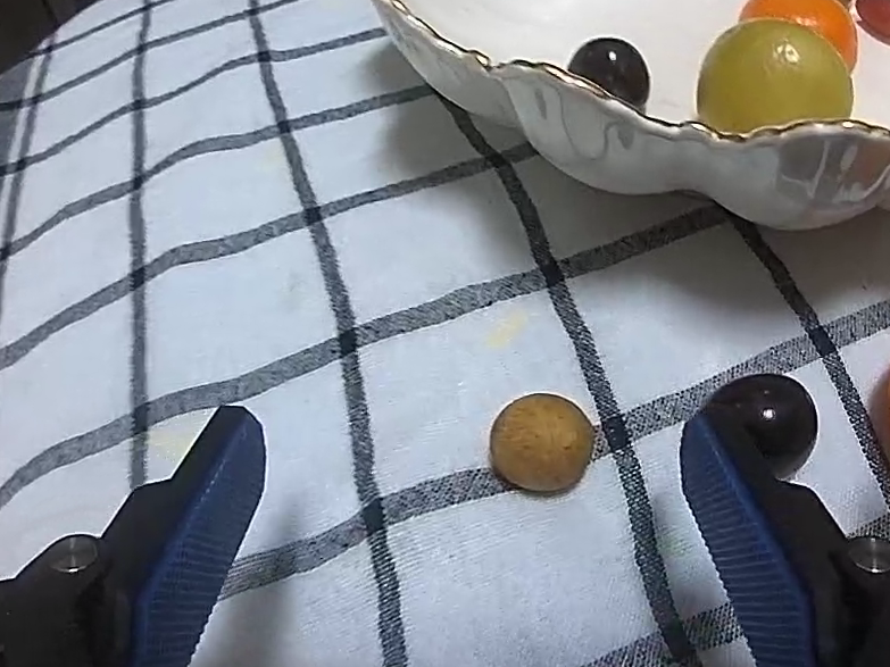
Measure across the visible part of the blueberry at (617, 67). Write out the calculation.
Physical size: about 2.6 cm
Edge pixels: (581, 46), (649, 85)
Apparent size = sqrt((649 - 581)^2 + (85 - 46)^2) = 78 px
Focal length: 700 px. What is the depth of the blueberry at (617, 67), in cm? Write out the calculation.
Distance = focal length * physical size / apparent size = 700 * 2.6 / 78 = 23.3 cm
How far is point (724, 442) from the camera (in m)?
0.10
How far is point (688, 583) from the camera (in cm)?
13.0
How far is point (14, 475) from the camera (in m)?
0.16
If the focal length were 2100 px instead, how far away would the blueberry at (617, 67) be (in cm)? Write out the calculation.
Distance = focal length * physical size / apparent size = 2100 * 2.6 / 78 = 70.0 cm
